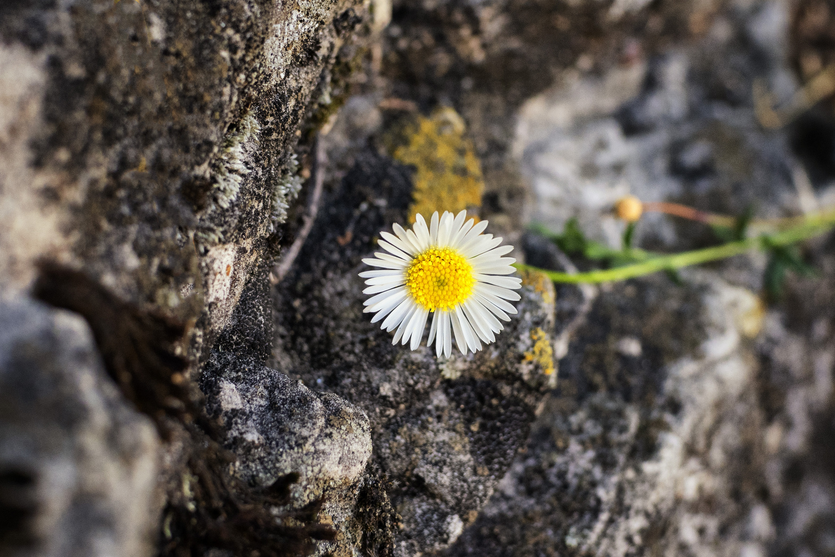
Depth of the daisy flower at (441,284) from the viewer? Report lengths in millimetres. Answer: I'd say 69 millimetres.
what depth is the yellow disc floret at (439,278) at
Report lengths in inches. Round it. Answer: 3 inches from the camera.
